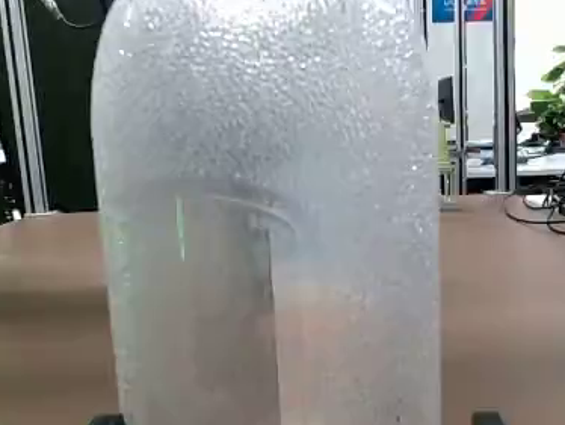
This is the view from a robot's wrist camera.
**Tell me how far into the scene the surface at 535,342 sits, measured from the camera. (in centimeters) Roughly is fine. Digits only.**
47

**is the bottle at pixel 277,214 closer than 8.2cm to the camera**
no

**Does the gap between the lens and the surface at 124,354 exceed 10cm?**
yes

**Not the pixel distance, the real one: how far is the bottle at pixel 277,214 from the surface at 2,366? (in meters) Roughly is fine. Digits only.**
0.47

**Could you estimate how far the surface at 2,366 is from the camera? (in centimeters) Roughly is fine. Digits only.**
51

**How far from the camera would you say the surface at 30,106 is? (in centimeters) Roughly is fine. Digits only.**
149

